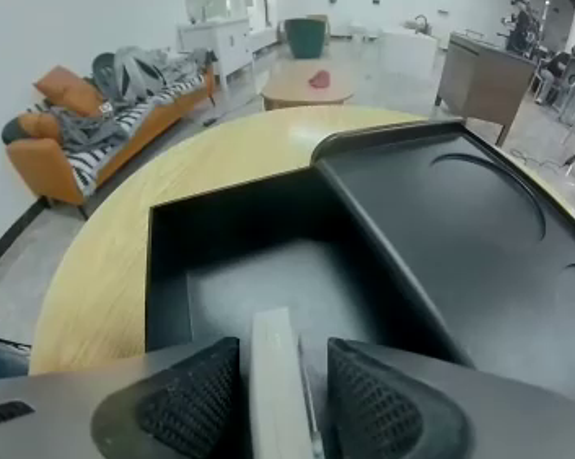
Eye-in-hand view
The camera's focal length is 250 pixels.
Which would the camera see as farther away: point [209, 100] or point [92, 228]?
Point [209, 100].
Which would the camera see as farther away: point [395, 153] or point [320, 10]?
Point [320, 10].
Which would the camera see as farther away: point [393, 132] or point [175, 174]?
Point [175, 174].
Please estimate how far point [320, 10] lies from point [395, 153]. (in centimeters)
738.5cm.
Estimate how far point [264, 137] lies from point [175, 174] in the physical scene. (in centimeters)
12.7cm.
